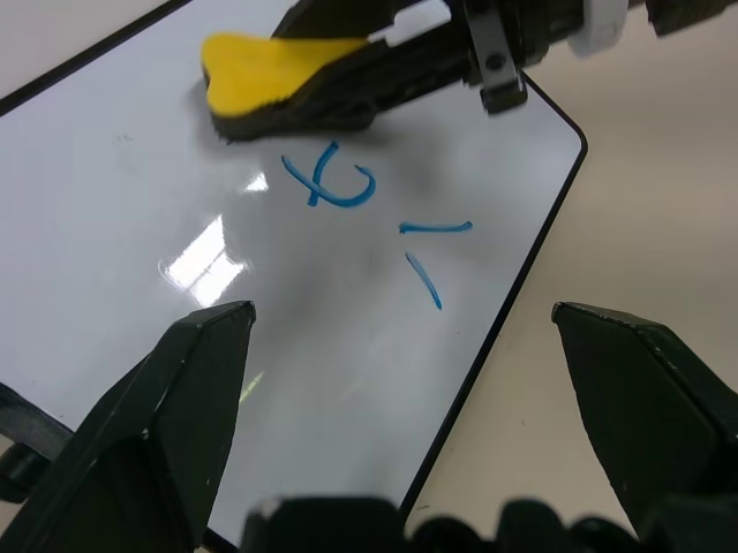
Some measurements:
Measured in 3D, the distance from the eraser seen at (281, 72) to the drawings seen at (355, 202) is 6 centimeters.
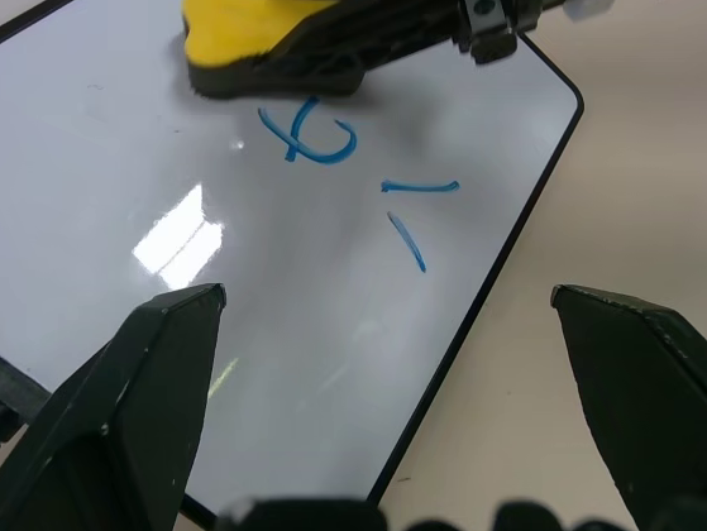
Measured in 3D, the distance from the whiteboard seen at (96, 143) to the eraser seen at (249, 38) is 6 centimeters.
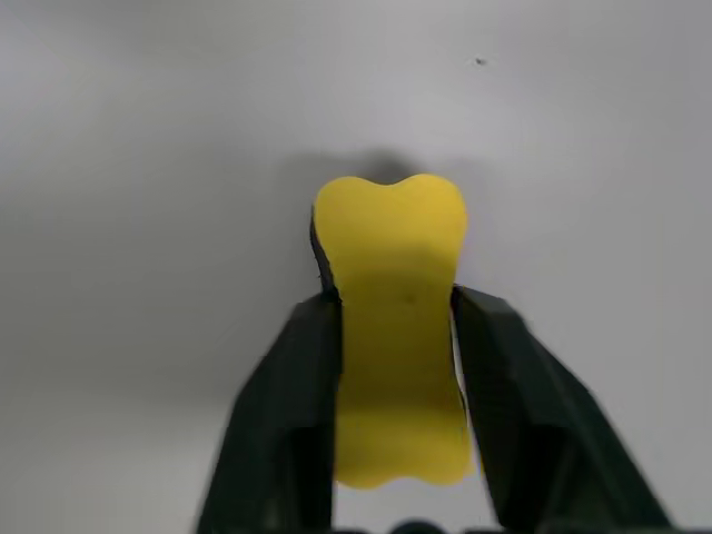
Measured in 3D, the distance from the yellow eraser seen at (395, 323) to point (452, 161) is 5 centimeters.
